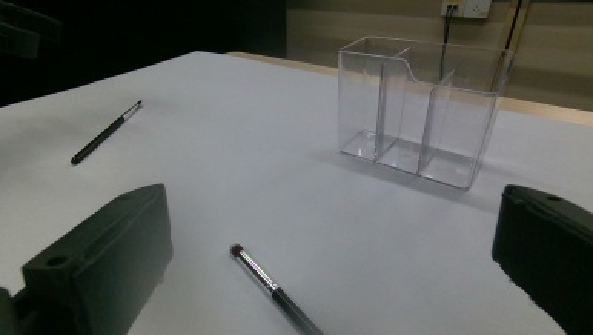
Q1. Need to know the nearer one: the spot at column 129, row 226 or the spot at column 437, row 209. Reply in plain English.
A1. Of the spot at column 129, row 226 and the spot at column 437, row 209, the shallower in depth is the spot at column 129, row 226.

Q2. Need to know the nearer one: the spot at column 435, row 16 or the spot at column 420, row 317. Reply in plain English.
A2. Of the spot at column 435, row 16 and the spot at column 420, row 317, the shallower in depth is the spot at column 420, row 317.

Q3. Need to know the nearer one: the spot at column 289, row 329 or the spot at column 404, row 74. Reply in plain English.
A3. Of the spot at column 289, row 329 and the spot at column 404, row 74, the shallower in depth is the spot at column 289, row 329.

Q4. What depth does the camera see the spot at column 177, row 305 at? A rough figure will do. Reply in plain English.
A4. In this image, the depth of the spot at column 177, row 305 is roughly 20 cm.

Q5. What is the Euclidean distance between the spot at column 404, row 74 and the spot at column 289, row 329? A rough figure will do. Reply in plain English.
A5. As the crow flies, the spot at column 404, row 74 to the spot at column 289, row 329 is 20 cm.

